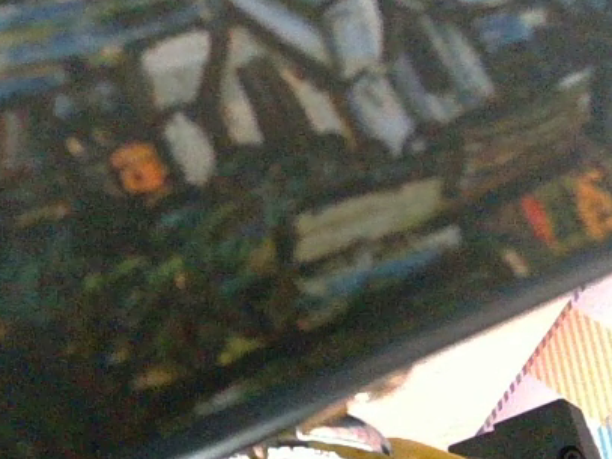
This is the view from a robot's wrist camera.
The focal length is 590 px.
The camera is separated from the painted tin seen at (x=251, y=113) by 6.5 cm.
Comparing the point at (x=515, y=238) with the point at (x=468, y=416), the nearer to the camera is the point at (x=515, y=238).
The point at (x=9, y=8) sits 6.2 cm from the camera.
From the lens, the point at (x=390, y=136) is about 6.4 cm away.
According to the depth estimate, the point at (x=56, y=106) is 6.1 cm from the camera.
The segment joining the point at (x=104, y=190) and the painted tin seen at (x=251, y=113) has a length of 1.8 cm.
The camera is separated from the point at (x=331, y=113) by 6.5 cm.
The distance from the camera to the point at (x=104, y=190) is 5.9 cm.
